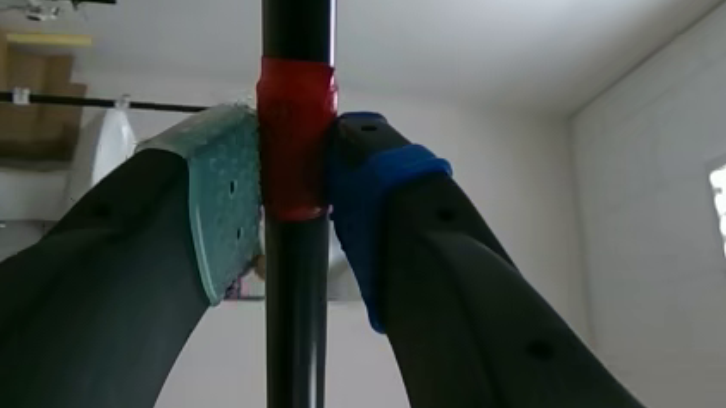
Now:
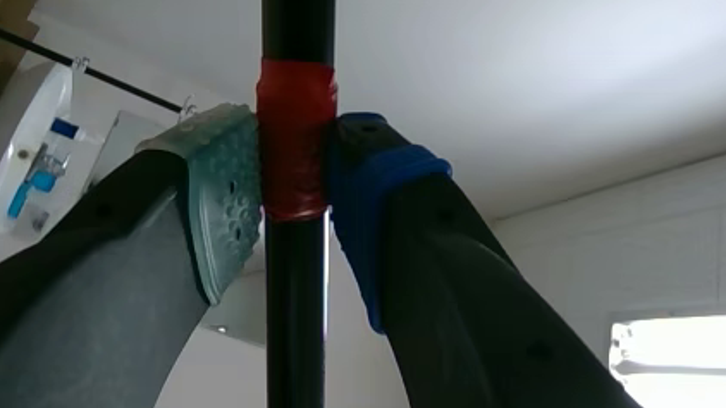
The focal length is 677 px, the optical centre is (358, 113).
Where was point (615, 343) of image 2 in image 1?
[718, 191]
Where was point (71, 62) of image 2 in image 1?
[115, 103]
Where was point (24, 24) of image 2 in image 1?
[70, 86]
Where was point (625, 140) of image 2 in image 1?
out of view
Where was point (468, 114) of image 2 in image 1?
[501, 22]
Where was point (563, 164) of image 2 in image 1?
[613, 37]
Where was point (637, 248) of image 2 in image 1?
[712, 92]
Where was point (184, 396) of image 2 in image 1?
[332, 371]
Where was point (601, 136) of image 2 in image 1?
out of view
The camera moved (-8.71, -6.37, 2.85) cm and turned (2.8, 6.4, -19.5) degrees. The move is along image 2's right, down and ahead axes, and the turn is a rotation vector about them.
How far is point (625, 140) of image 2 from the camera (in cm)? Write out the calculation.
Match in image 1: out of view, so can't triangulate
Depth by eye ≈ 215.5 cm
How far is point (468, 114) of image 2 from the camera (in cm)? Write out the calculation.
Match in image 1: (501, 22)
Lens distortion: small
Without the rotation = (501, 22) rotated by (-2.8, -6.4, 19.5) degrees = (441, 95)
Parallax in x = 441 - 468 = -27 px
Pixels from centre = 441 - 358 = 83 px
Depth = (focal length · move right - pixels from centre · move ahead) / parallax = (677 · (-8.71) - 83 · 2.85) / (-27) = (-5896.67 - 236.55) / (-27) = -6133.22 / (-27) = 227.2 cm
